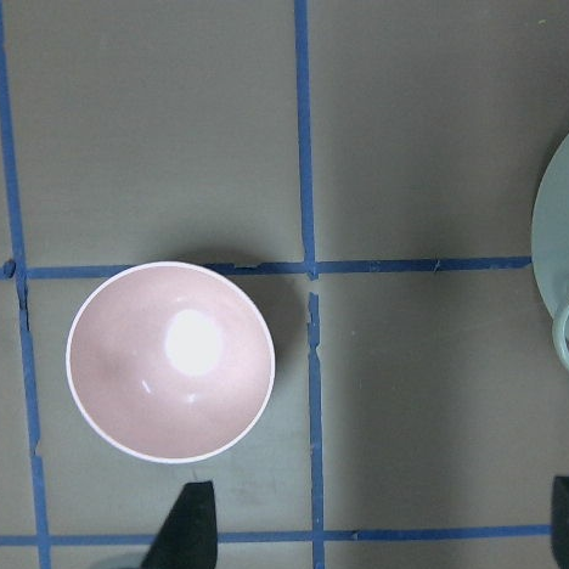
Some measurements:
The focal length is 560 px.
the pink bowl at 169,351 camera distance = 0.470 m.
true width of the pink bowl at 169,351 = 0.154 m.
